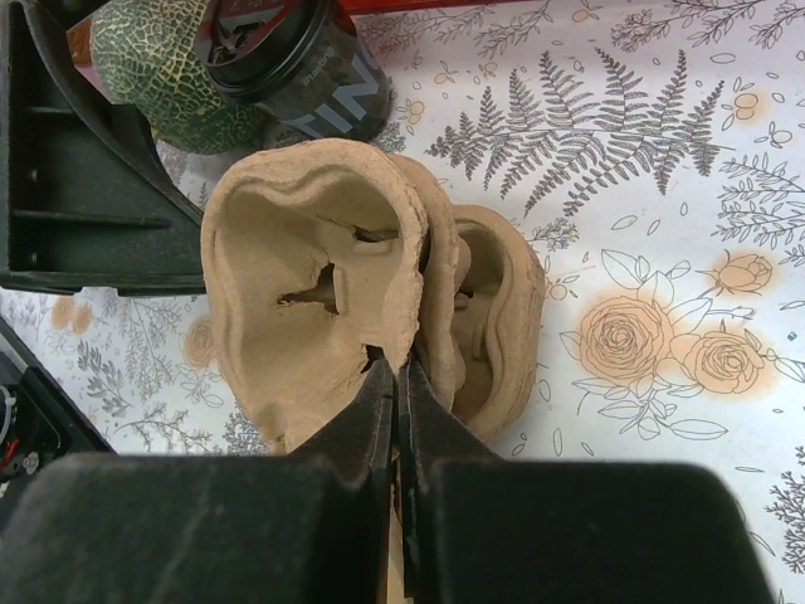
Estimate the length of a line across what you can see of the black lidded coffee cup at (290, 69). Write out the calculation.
Real size ≈ 10.3 cm
Edges: (204, 69), (380, 69)
Apparent size = 380 - 204 = 176 px
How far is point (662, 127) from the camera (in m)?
0.24
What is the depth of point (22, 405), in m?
0.46
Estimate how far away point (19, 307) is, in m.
0.53
